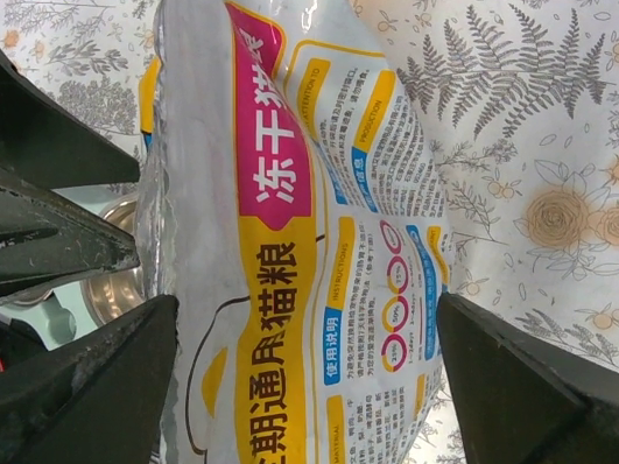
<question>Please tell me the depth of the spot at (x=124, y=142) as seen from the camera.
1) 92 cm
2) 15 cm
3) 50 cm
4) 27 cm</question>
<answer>3)</answer>
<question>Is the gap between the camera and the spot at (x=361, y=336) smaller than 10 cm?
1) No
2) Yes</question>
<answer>1)</answer>
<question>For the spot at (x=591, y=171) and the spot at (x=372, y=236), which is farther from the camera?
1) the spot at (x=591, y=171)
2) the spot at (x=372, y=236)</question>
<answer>1)</answer>
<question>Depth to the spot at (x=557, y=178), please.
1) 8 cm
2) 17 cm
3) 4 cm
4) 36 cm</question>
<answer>4)</answer>
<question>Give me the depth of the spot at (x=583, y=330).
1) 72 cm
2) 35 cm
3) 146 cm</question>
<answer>2)</answer>
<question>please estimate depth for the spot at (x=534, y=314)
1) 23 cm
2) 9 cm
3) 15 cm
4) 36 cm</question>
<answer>4)</answer>
